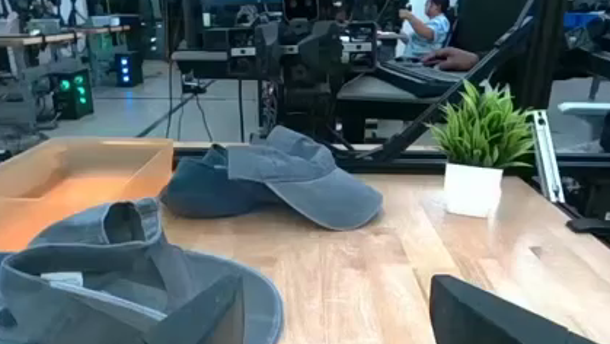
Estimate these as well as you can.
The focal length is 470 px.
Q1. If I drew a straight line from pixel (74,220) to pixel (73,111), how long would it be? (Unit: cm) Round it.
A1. Around 478 cm

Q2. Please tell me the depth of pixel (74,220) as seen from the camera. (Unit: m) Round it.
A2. Around 0.40 m

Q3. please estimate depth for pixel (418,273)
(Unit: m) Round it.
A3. Around 0.47 m

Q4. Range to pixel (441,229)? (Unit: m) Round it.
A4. Around 0.57 m

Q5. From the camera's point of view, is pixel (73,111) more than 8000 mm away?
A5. No

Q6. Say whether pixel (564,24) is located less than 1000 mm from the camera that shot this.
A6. Yes

